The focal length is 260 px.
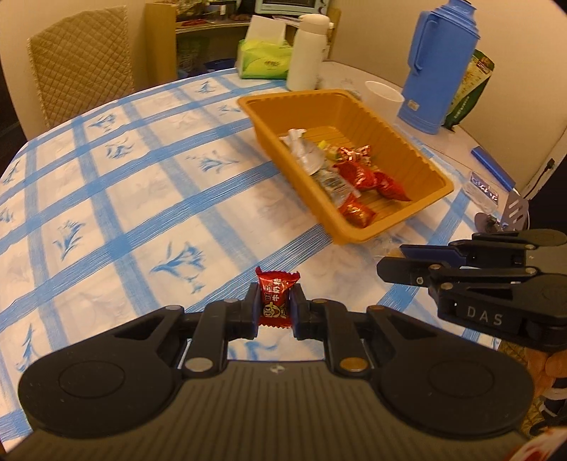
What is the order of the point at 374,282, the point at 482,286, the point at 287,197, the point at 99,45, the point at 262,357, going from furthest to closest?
the point at 99,45 → the point at 287,197 → the point at 374,282 → the point at 262,357 → the point at 482,286

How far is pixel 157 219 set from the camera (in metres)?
0.288

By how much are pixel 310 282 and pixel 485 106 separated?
105.2 centimetres

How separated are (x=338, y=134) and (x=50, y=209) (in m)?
0.483

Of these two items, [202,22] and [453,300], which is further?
[202,22]

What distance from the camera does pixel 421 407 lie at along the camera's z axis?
0.040 metres

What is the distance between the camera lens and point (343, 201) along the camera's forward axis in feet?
1.041

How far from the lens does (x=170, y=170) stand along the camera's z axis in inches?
13.37

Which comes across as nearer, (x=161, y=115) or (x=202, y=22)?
(x=161, y=115)

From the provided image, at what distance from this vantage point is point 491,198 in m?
0.375

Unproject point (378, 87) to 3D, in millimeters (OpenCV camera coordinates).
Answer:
(207, -280, 457)

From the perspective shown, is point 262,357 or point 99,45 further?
point 99,45

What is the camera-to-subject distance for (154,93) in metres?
0.474

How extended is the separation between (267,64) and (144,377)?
0.628 m

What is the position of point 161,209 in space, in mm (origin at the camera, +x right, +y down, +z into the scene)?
(-139, -19, 298)

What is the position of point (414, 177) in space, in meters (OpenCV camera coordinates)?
(0.205, -0.070, 0.352)

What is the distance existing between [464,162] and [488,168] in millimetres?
103

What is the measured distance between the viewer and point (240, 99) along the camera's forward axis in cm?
35.2

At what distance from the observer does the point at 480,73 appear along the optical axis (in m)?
0.448

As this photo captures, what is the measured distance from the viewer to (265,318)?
0.140 m

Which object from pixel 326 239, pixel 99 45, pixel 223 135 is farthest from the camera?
pixel 99 45

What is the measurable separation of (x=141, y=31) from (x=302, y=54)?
98.7 centimetres

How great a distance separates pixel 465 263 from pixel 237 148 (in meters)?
0.336
